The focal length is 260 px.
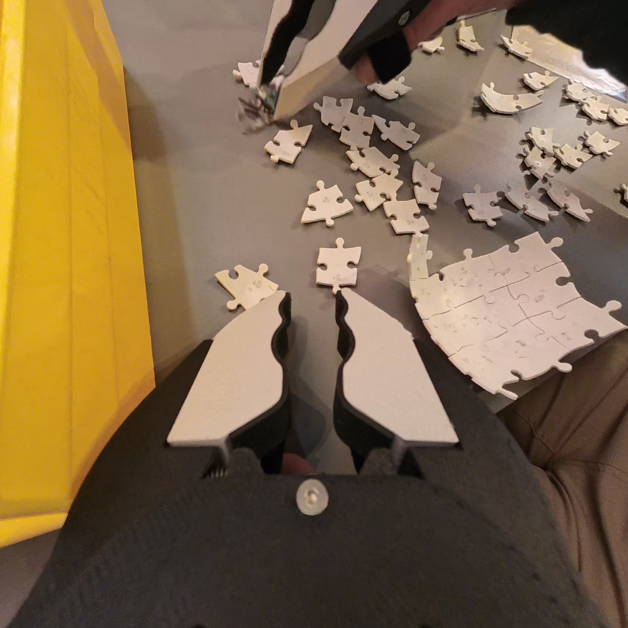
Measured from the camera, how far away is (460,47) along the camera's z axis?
11.11 inches

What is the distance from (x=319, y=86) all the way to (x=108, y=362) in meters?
0.201

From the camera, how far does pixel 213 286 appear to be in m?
0.156

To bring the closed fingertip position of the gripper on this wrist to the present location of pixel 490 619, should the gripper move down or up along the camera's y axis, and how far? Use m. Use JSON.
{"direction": "down", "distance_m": 0.052}

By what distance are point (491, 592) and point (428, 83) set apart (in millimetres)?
349

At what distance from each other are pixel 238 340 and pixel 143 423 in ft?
0.120

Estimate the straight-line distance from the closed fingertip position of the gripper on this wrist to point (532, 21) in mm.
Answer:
248

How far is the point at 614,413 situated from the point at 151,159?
414 millimetres

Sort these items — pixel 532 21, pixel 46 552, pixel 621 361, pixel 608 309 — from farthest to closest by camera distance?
pixel 621 361 > pixel 532 21 > pixel 608 309 > pixel 46 552

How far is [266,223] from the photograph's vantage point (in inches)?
6.91

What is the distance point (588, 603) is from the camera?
0.041 metres

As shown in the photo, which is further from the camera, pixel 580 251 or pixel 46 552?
pixel 580 251

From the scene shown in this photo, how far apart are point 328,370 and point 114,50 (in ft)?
0.836

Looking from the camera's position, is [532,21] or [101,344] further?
[532,21]

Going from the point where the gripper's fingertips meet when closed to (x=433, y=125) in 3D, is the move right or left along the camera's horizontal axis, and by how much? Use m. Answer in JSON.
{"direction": "right", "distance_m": 0.106}

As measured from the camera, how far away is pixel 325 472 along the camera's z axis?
0.135 metres

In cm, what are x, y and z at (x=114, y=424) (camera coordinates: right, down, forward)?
(-5.8, 3.2, 7.7)

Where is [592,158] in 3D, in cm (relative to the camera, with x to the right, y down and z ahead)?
(27.2, -15.2, 25.8)

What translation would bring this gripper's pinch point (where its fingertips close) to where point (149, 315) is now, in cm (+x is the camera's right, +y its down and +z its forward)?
(-9.1, 1.1, 0.2)

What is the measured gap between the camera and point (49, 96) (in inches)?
2.85

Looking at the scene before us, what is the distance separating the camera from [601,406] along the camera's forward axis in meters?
0.231

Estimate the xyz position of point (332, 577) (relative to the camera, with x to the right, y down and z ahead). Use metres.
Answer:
(0.003, 0.040, 0.040)

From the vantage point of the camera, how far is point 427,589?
3.9 centimetres

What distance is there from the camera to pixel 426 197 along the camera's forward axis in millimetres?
202

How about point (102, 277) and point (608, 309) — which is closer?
point (102, 277)

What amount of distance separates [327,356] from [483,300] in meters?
0.114

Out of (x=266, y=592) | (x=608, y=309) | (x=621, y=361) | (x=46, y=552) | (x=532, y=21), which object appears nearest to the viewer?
(x=266, y=592)
